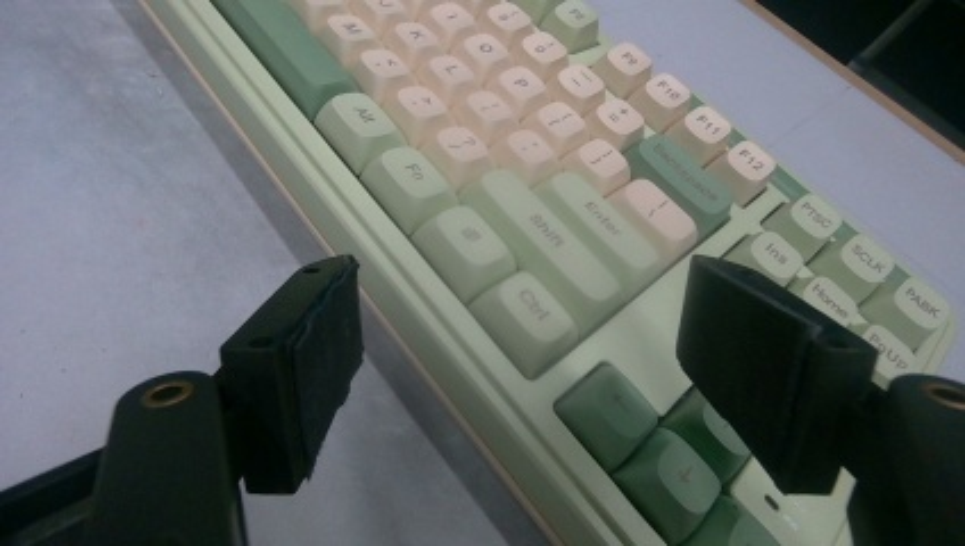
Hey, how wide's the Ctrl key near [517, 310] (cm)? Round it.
2 centimeters
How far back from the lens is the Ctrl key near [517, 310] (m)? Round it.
0.12 meters
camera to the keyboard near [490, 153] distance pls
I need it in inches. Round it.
6 inches
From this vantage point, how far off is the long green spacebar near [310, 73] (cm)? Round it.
14 centimeters
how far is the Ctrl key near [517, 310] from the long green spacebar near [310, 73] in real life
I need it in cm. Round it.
9 centimeters
